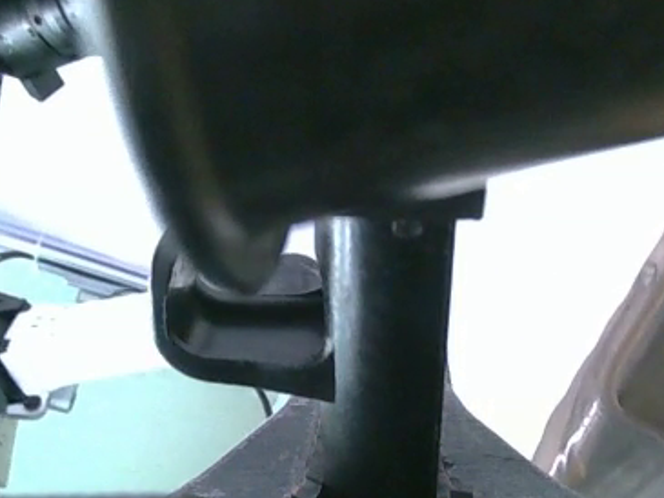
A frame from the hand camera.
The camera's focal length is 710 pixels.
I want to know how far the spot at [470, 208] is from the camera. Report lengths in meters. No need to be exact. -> 0.06
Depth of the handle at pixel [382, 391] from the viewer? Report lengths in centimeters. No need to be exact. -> 7
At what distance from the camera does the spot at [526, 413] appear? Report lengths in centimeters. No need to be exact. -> 40
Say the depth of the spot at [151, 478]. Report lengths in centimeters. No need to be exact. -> 103
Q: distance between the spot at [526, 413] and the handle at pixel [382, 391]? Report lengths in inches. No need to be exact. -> 14
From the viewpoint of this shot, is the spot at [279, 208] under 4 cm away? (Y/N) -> N
